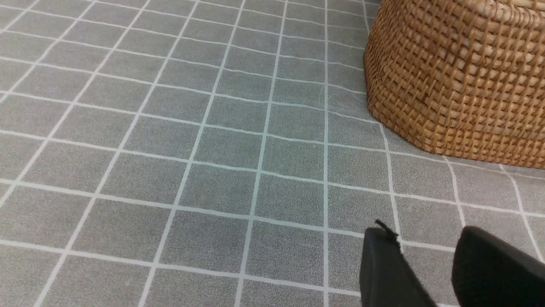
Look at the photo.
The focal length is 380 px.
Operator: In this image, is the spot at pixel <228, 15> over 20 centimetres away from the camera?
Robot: Yes
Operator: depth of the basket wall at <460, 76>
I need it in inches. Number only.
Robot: 10.1
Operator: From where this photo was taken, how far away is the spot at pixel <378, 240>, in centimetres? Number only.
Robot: 10.3
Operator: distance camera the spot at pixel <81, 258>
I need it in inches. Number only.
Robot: 7.8
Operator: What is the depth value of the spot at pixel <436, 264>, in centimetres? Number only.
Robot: 23.1
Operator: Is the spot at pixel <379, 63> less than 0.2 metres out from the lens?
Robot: No
